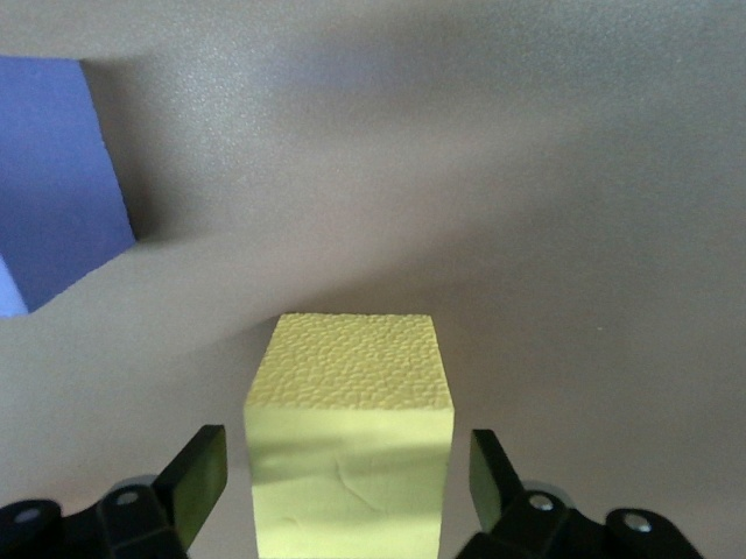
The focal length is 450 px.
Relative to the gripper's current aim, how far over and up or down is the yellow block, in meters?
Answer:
Right by 0.002 m, then up by 0.017 m.
